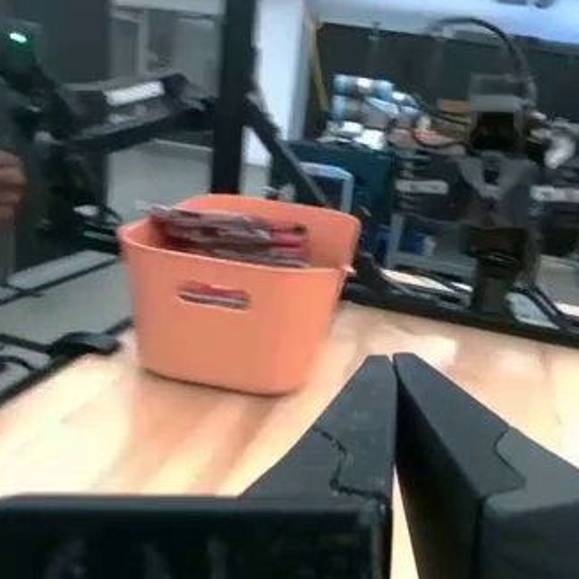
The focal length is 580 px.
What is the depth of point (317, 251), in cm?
67.5
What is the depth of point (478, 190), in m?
0.501
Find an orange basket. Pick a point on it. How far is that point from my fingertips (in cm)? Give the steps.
Where the fingertips would meet: pixel (387, 375), depth ≈ 10.9 cm
Orange basket: pixel (231, 317), depth ≈ 44.8 cm
Ahead = object depth − fingertip depth = 44.8 − 10.9 = 33.9 cm
Right of the fingertips ≈ -8.8 cm
Down from the fingertips ≈ 1.2 cm
Total distance = √(ahead² + right² + down²) = √(33.9² + (-8.8)² + 1.2²) = 35.0 cm
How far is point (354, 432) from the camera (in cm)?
7.3
